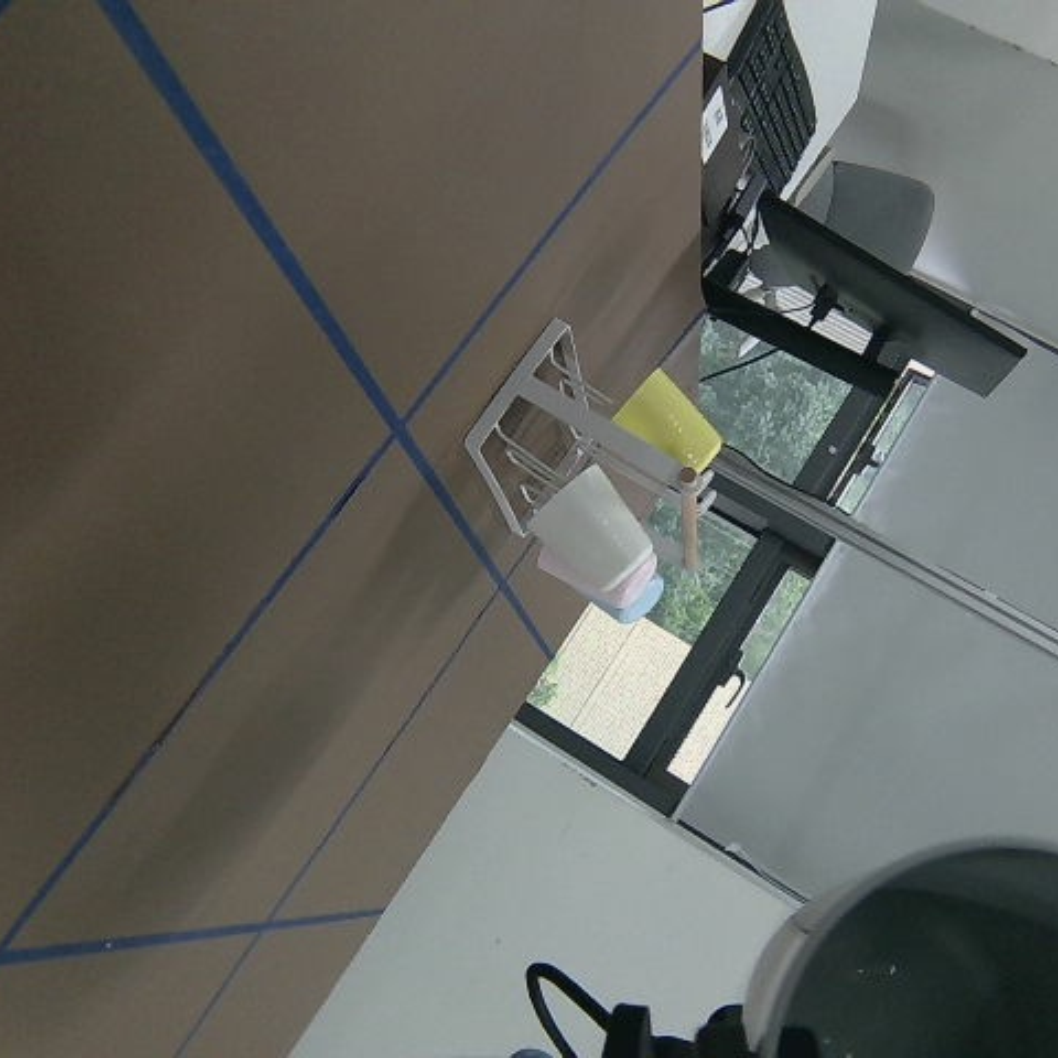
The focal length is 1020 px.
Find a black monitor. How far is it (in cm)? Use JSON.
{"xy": [924, 325], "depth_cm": 113.6}
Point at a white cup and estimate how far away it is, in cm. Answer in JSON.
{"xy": [585, 523], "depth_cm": 78.8}
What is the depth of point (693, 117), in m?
0.879
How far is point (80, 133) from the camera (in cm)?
36.9
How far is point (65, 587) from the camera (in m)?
0.485
